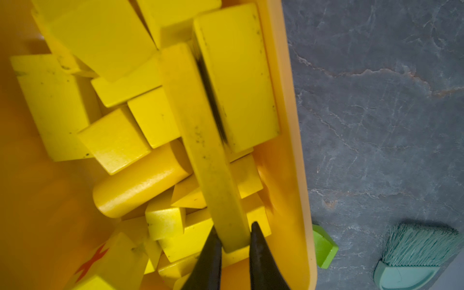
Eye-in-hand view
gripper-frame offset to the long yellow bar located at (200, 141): left by 14mm, up by 57mm and back by 2mm
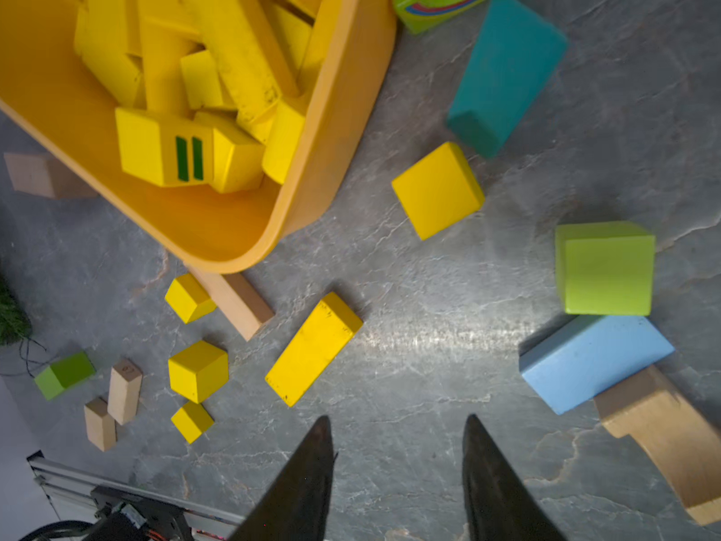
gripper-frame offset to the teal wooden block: right by 41mm, up by 97mm and forward by 69mm
